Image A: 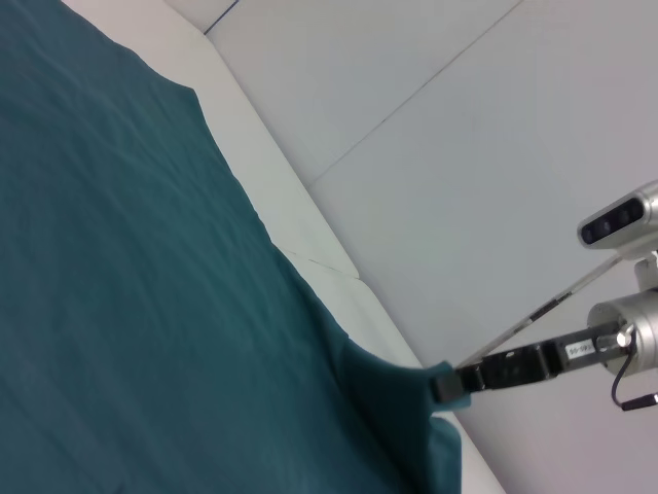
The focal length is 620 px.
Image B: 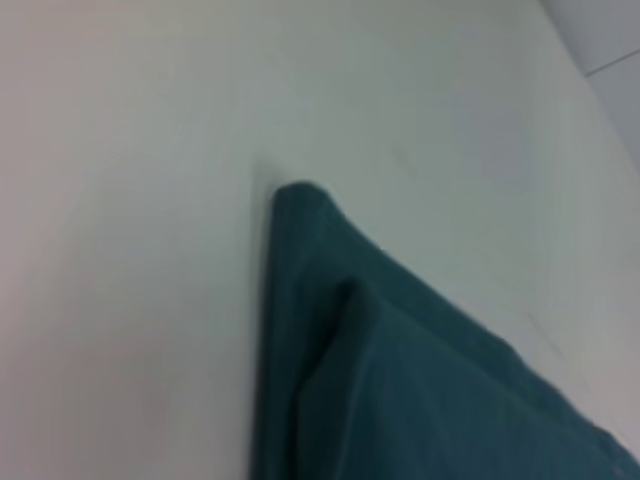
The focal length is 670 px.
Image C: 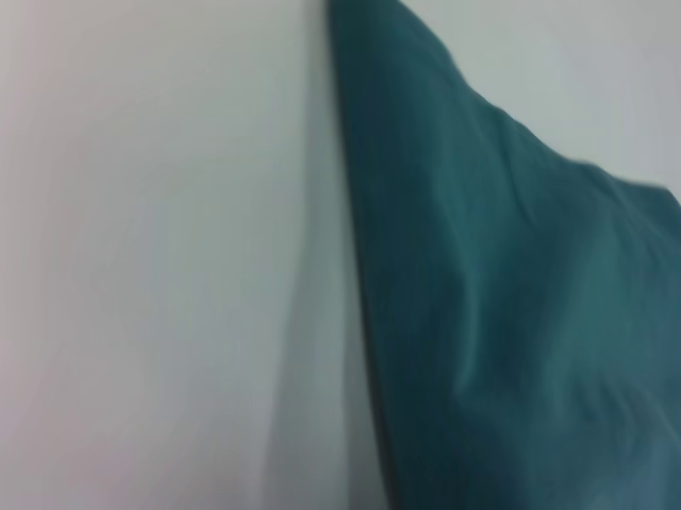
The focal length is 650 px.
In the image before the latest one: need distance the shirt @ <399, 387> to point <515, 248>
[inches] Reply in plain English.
The distance of the shirt @ <399, 387> from point <515, 248> is about 8.5 inches.
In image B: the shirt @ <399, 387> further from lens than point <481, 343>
nope
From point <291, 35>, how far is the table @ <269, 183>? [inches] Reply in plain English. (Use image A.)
distance from point <291, 35> to the table @ <269, 183> is roughly 13.6 inches
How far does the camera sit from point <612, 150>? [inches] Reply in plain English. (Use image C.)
The z-distance from the camera to point <612, 150> is 18.1 inches.
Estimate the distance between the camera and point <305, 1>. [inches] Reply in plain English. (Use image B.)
The camera depth at point <305, 1> is 12.6 inches.
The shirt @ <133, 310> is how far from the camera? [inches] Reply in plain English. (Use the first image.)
The distance from the camera to the shirt @ <133, 310> is 15.6 inches.
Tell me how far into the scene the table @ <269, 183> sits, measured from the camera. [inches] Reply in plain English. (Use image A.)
The depth of the table @ <269, 183> is 33.9 inches.
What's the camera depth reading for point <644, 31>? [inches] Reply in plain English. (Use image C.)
The distance between the lens and point <644, 31> is 24.1 inches.
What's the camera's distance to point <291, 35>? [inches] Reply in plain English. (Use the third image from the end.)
Point <291, 35> is at a depth of 42.1 inches.
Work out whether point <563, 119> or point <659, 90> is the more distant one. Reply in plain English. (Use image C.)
Given point <563, 119> and point <659, 90>, the farther one from the lens is point <659, 90>.
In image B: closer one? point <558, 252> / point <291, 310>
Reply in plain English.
Between point <558, 252> and point <291, 310>, the one that comes first in depth is point <291, 310>.
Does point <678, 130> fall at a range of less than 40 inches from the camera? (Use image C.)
yep
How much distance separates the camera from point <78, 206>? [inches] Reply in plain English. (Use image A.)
In camera coordinates, point <78, 206> has a depth of 16.7 inches.
